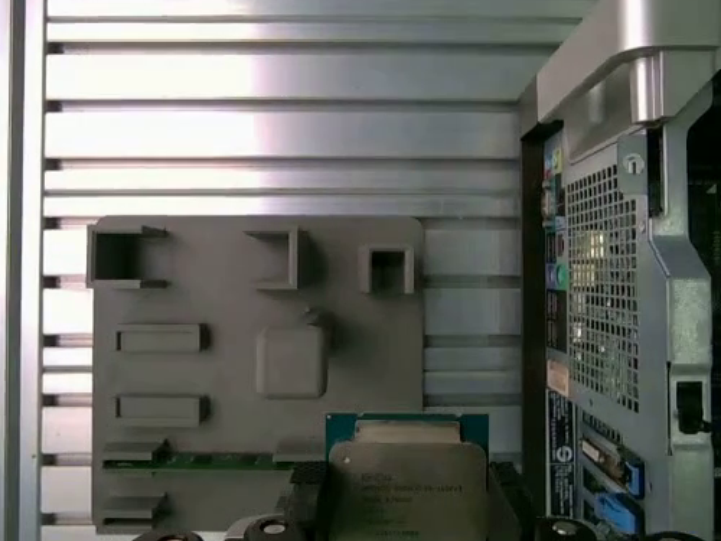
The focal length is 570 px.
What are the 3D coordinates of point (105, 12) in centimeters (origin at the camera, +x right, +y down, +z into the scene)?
(-17.5, -17.7, 39.0)

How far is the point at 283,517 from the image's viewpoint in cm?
11.8

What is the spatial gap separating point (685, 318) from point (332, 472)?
0.483 ft

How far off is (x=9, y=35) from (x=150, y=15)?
9.8 cm

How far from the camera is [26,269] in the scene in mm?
389

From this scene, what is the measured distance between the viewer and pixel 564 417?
34.5 centimetres

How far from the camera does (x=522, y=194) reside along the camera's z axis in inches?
14.38

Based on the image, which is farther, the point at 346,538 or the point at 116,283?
the point at 116,283

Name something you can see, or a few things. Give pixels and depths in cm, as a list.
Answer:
- grey holder plate (204, 384): 38.0 cm
- cpu (407, 511): 15.2 cm

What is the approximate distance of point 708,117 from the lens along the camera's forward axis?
1.178 feet

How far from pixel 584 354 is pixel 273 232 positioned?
0.189 metres

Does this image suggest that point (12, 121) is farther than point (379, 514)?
Yes

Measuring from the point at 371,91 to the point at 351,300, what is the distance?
142 millimetres

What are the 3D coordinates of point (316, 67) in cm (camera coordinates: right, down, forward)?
(-3.0, -13.8, 38.7)

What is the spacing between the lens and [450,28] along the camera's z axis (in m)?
0.386

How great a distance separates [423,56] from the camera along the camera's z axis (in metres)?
0.386

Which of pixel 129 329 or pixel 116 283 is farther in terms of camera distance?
pixel 129 329

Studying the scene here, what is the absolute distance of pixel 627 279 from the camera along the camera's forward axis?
0.247 metres
